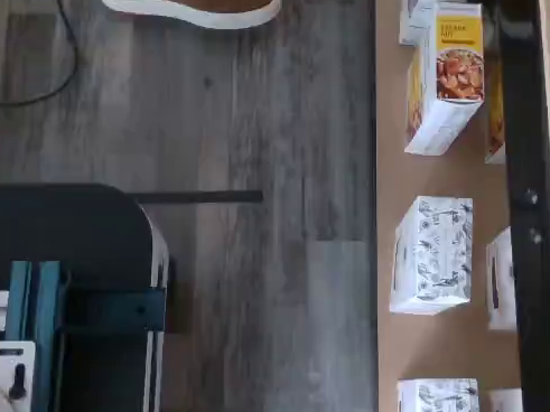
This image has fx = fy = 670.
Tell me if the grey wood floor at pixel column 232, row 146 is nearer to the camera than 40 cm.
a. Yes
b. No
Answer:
b. No
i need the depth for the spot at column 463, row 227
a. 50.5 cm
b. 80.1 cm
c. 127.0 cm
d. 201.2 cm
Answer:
b. 80.1 cm
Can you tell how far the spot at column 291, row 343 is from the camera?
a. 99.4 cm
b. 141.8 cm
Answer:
a. 99.4 cm
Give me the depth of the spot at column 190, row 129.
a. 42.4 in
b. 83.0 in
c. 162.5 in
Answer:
a. 42.4 in
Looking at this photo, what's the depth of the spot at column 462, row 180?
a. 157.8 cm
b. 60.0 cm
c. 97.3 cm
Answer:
c. 97.3 cm
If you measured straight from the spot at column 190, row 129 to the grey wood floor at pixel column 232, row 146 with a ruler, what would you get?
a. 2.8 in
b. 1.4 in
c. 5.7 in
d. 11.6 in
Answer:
a. 2.8 in
